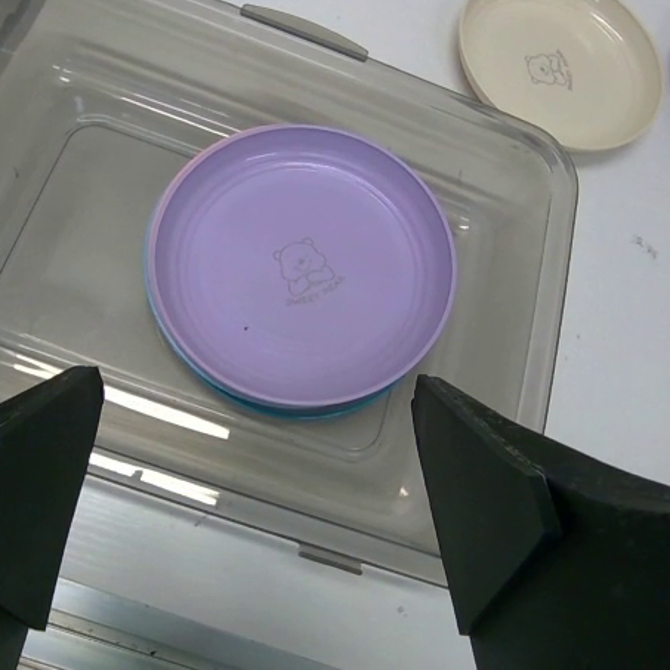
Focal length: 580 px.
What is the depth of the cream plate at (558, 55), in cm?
53.2
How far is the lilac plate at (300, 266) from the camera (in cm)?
37.6
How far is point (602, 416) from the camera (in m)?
0.44
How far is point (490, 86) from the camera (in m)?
0.51
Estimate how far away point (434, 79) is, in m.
0.51
